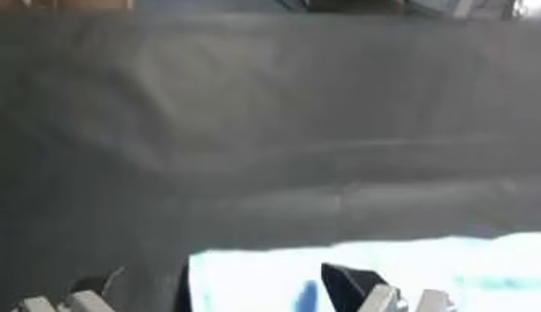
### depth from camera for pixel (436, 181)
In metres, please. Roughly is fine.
Close to 0.31 metres.

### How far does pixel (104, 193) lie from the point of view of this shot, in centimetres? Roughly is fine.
Looks like 26 centimetres.

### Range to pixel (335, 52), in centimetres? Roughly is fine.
About 39 centimetres.

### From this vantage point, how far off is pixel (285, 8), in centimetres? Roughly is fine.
Close to 214 centimetres.

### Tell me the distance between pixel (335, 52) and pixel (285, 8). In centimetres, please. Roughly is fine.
Around 182 centimetres.

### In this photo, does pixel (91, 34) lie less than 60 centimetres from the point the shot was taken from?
yes

